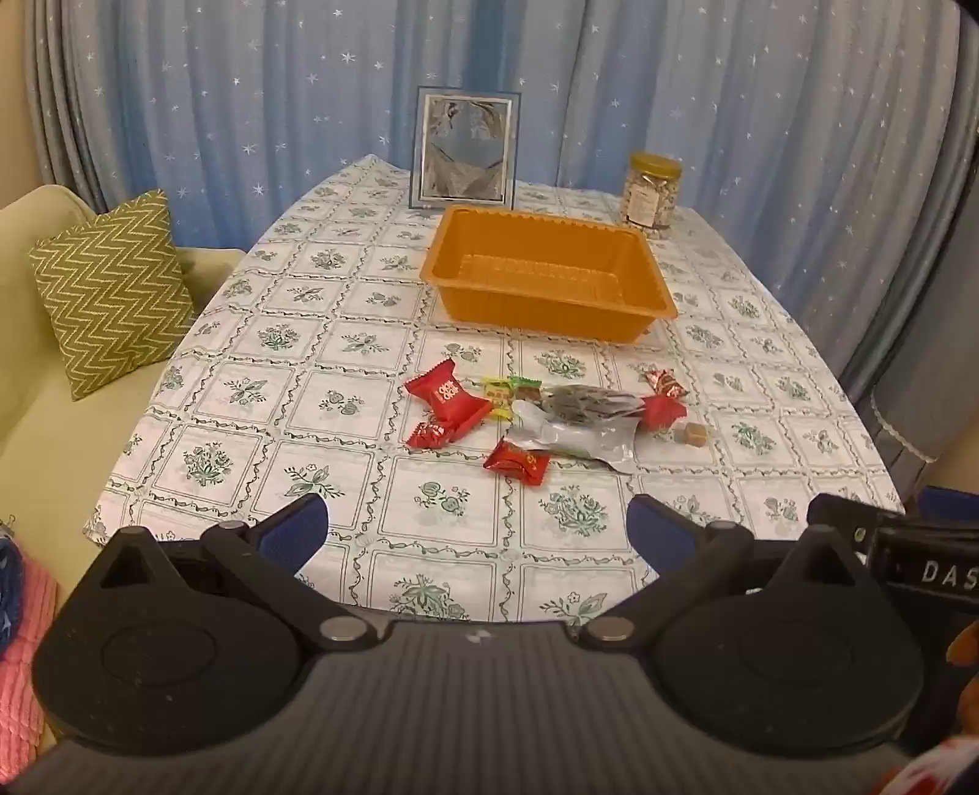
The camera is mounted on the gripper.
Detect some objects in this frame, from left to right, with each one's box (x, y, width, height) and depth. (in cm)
green zigzag pillow: [29, 190, 165, 210], 76.0 cm
blue curtain: [44, 0, 915, 372], 76.4 cm
red candy packet: [404, 358, 89, 83], 38.5 cm
red candy packet: [406, 422, 44, 27], 37.0 cm
silver picture frame: [409, 86, 111, 123], 68.8 cm
orange plastic tray: [421, 207, 256, 135], 60.2 cm
yellow candy wrapper: [481, 377, 32, 44], 41.5 cm
red candy packet: [483, 438, 68, 48], 35.4 cm
silver snack packet: [505, 400, 134, 74], 37.3 cm
jar with gold lid: [620, 152, 62, 87], 69.4 cm
red candy packet: [641, 394, 46, 38], 36.7 cm
brown cube: [682, 423, 26, 25], 39.2 cm

